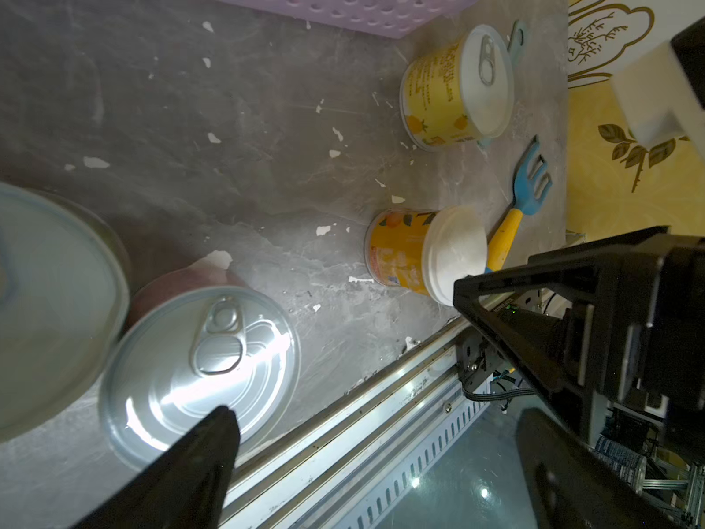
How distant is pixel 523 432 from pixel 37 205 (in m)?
0.163

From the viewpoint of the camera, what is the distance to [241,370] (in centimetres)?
13.9

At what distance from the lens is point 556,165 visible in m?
0.441

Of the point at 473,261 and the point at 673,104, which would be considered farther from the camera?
the point at 473,261

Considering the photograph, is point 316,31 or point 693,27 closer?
point 693,27

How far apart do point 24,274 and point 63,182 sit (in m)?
0.068

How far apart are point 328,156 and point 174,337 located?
15.0 centimetres

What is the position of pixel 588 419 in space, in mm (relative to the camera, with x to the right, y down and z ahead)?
(82, 50, 98)

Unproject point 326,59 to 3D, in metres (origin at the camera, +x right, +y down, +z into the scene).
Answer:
(-0.018, -0.137, 0.208)

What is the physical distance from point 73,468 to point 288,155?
19.4 cm

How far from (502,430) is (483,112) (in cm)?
39.7

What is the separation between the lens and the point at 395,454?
0.941 feet

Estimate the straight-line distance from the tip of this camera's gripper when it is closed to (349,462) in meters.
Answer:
0.197

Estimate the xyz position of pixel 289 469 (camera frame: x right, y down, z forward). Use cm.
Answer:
(-4.6, 14.3, 22.7)

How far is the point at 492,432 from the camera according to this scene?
1.297 feet

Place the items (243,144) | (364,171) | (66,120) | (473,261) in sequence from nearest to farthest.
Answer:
(66,120)
(243,144)
(473,261)
(364,171)

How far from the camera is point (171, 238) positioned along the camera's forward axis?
17.0 centimetres

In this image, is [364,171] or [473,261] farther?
[364,171]

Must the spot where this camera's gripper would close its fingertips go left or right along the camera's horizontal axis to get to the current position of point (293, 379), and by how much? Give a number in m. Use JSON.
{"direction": "left", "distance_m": 0.036}

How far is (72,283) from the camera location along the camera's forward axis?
0.104 meters

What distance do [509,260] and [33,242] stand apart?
0.424 metres

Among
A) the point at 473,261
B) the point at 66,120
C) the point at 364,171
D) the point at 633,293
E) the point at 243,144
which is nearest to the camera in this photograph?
the point at 633,293

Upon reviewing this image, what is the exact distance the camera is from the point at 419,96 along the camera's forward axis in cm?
23.2

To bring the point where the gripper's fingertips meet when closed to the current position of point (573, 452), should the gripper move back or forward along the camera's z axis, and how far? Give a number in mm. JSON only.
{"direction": "back", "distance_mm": 27}

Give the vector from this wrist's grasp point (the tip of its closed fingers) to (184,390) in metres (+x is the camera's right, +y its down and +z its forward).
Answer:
(-0.075, 0.000, 0.030)

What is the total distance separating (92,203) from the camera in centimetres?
15.1

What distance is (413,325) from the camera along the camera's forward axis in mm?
293
